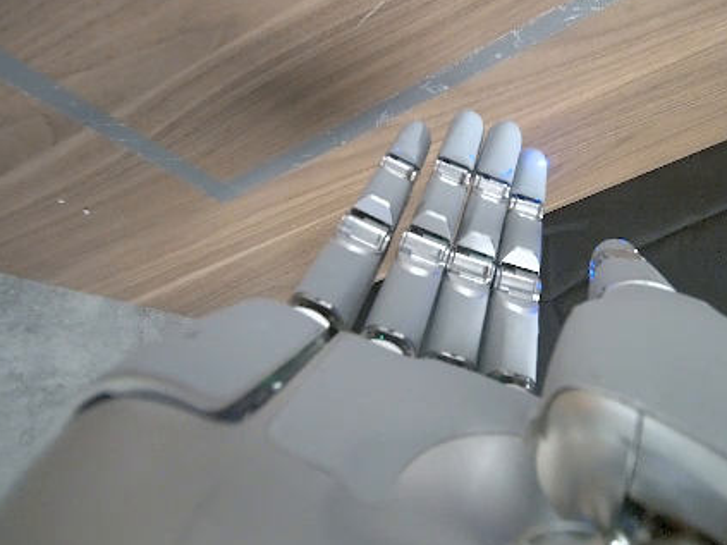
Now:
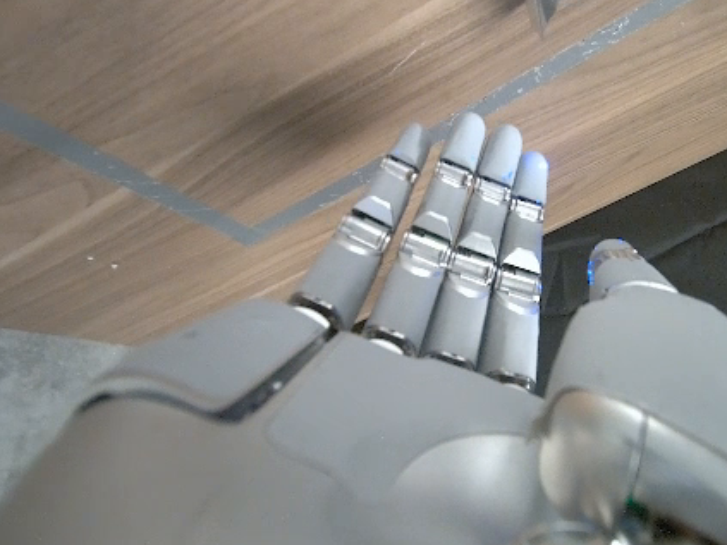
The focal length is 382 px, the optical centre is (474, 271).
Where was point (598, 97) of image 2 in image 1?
[584, 70]
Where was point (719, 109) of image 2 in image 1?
[715, 94]
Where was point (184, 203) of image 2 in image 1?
[153, 150]
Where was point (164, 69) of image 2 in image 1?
[118, 1]
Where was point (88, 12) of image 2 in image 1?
out of view
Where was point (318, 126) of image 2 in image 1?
[286, 77]
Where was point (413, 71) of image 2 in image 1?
[382, 24]
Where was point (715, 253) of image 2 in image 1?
[705, 246]
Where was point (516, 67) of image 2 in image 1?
[493, 29]
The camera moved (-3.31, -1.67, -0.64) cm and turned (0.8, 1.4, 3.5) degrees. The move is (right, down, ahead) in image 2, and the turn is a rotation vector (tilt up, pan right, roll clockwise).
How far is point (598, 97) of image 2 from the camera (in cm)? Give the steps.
Same point in image 1: (584, 70)
Lens distortion: small, but non-square pixels can throw off triangulation
Estimated depth: about 33.0 cm
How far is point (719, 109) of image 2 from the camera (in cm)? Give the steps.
Same point in image 1: (715, 94)
Lens distortion: small, but non-square pixels can throw off triangulation
Estimated depth: about 40.6 cm
